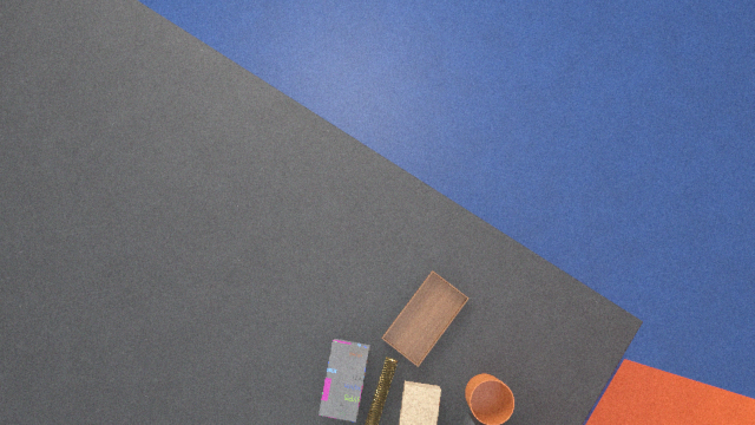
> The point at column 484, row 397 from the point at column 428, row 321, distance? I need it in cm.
13.2 cm
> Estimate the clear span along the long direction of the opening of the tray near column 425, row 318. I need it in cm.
11.9 cm
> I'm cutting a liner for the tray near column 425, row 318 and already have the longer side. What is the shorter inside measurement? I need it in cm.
6.2 cm
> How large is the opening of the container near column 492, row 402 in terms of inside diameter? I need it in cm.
5.7 cm
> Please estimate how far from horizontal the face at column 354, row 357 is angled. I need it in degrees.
0°
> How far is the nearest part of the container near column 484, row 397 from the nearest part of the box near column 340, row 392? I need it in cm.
14.6 cm
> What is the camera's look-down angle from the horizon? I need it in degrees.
82°
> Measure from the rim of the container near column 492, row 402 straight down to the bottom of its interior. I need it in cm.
5.8 cm
